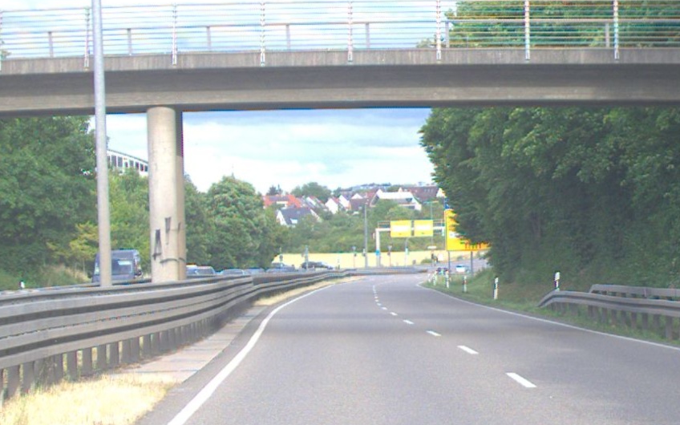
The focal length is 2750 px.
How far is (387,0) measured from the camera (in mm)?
56509

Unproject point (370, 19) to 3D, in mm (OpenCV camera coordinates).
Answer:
(679, -4333, 62248)

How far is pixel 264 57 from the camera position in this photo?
2219 inches

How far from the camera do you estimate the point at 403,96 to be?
2261 inches

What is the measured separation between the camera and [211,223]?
200ft

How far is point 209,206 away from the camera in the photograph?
200 feet

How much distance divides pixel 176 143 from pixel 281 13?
3.84 m

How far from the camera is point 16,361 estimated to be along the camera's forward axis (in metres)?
27.6

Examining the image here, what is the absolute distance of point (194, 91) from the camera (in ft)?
190

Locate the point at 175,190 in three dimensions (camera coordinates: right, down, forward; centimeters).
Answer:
(-347, -45, 5815)

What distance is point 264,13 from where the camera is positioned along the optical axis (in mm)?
56590

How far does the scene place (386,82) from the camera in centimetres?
5729

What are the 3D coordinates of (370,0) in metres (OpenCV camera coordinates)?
(0.62, -4.32, 56.46)
